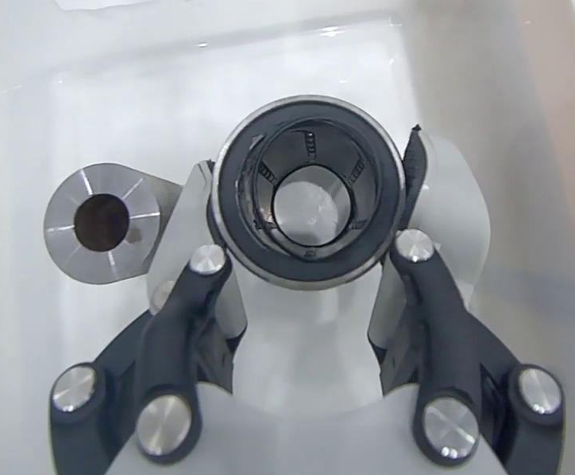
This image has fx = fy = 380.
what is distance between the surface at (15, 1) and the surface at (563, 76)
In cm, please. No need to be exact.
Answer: 18cm
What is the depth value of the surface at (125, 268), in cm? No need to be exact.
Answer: Close to 13cm.
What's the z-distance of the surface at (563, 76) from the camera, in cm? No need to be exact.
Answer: The depth is 8cm.
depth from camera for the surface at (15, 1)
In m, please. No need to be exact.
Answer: Close to 0.13m.
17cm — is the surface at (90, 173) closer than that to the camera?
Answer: yes
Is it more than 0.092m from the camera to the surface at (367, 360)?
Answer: yes
